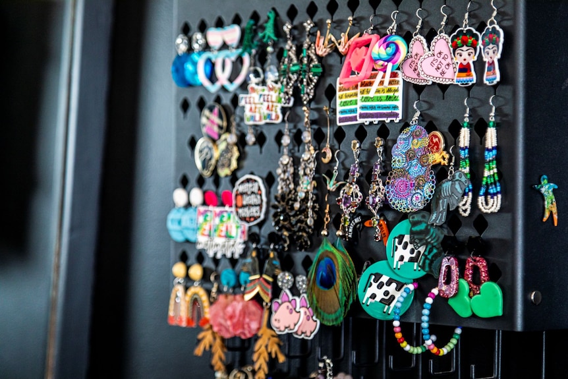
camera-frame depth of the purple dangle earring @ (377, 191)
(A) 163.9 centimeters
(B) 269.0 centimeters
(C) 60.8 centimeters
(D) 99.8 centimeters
C
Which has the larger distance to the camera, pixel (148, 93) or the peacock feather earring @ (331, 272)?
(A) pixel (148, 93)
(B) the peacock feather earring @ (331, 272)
A
